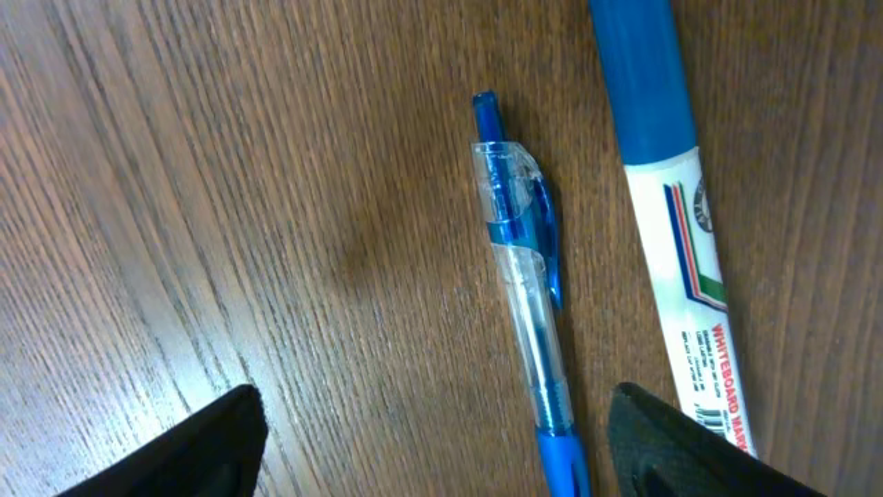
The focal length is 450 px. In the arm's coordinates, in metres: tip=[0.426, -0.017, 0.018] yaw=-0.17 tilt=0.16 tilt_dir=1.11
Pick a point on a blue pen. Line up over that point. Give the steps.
Blue pen: pixel (513, 188)
Going straight down, the gripper lands at: (434, 340)
Gap right in the image ≈ 0.018 m
Gap up in the image ≈ 0.044 m
Image right, in the arm's axes = (cos(yaw), sin(yaw)) = (cos(-0.17), sin(-0.17)) = (0.986, -0.169)
Image up, in the arm's axes = (-sin(yaw), cos(yaw)) = (0.169, 0.986)
Move = gap right × image right + gap up × image up = 0.018 × (0.986, -0.169) + 0.044 × (0.169, 0.986) = (0.025, 0.040) m
Target = tip + move = (0.426, -0.017) + (0.025, 0.040) = (0.451, 0.023) m
Distance to move = √(0.025² + 0.040²) = 0.047 m
Lined up before moving (within 0.02 m)? 0.047 ≥ 0.02, so no
